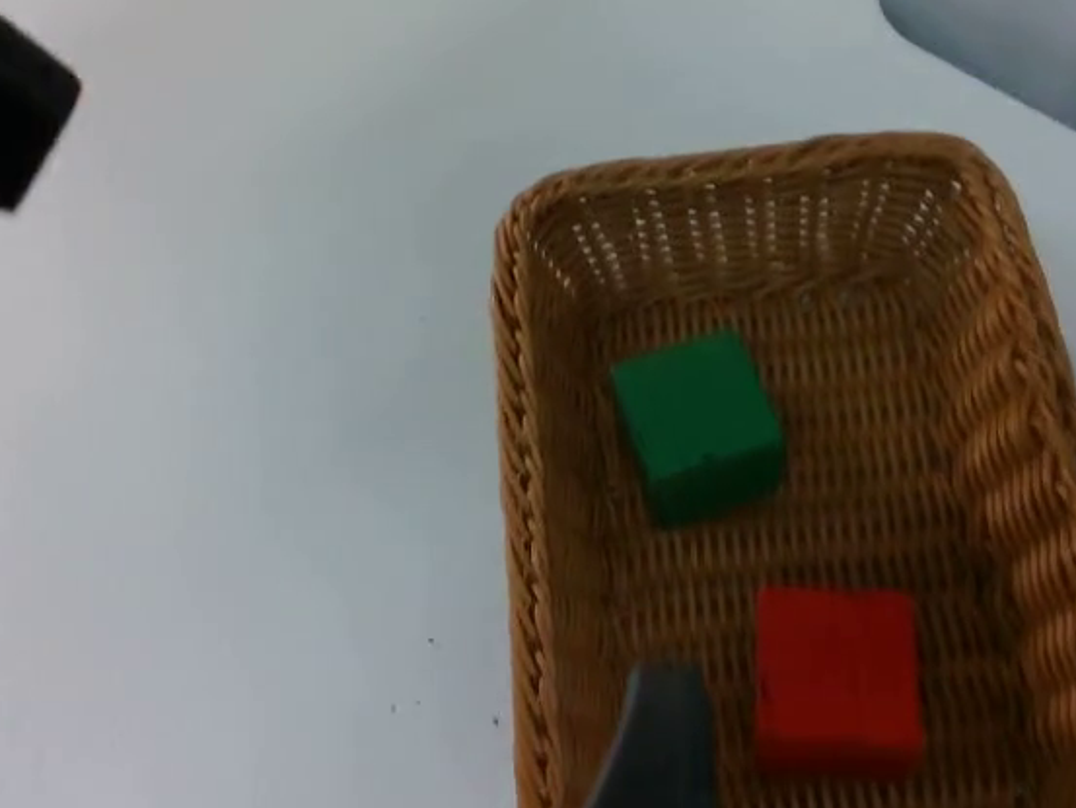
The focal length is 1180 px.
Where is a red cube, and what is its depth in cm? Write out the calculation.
Location: (839, 674)
Endpoints: (840, 590), (840, 773)
Size in the image = 773 - 590 = 183 px
Real size ≈ 5.8 cm
Depth = focal length × real size / size in the image = 1180 × 5.8 / 183 = 37.4 cm
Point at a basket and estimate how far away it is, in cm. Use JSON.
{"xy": [746, 164], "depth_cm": 45.7}
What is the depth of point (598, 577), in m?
0.43
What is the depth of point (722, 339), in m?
0.42
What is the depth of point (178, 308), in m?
0.53
